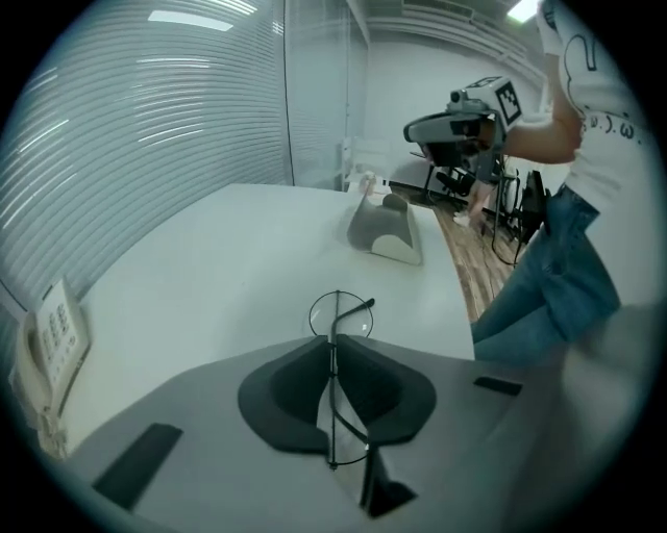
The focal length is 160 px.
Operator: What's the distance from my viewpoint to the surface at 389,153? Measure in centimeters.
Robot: It's 125.7 cm away.
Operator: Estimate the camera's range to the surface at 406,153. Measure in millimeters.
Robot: Somewhere near 2342 mm.
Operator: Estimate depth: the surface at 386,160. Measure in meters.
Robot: The surface at 386,160 sits about 1.305 m away.
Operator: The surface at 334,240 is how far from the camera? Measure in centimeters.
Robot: I'd say 21.5 cm.
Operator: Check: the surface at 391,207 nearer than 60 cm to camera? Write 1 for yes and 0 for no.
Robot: 1
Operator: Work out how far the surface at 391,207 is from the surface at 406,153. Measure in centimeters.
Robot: Approximately 305.0 cm.
